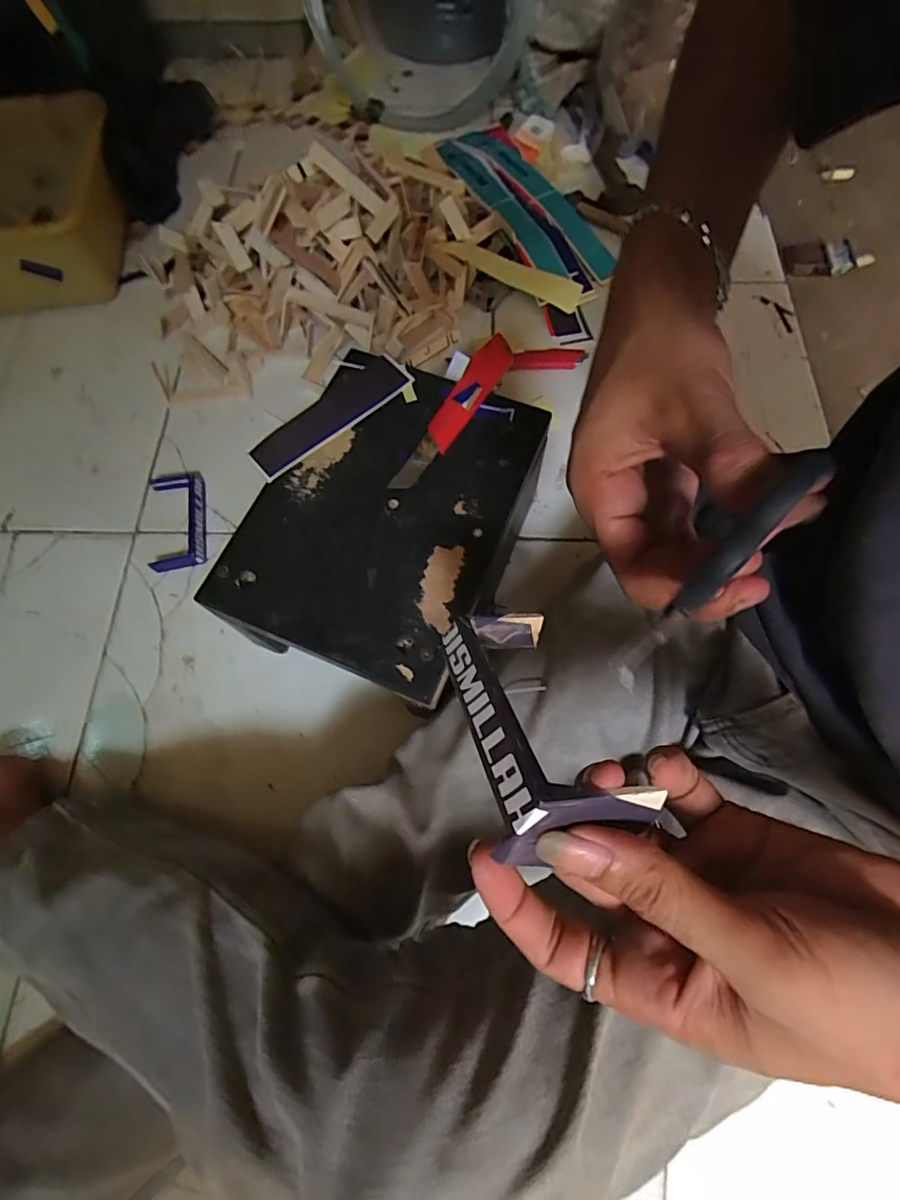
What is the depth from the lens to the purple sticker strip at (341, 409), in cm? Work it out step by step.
Opposite edges: (252, 461), (395, 362)
Actual size parallel to the image plane ≈ 16.2 cm
Size in pixels = √((395 - 252)² + (461 - 362)²) = 174 px
Focal length ≈ 520 px
Depth = focal length · actual size / size in pixels = 520 · 16.2 / 174 = 48.4 cm
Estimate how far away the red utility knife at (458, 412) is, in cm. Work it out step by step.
Opposite edges: (506, 341), (392, 490)
Actual size parallel to the image plane ≈ 16.5 cm
Size in pixels = √((506 - 392)² + (490 - 341)²) = 188 px
Depth = focal length · actual size / size in pixels = 520 · 16.5 / 188 = 45.6 cm
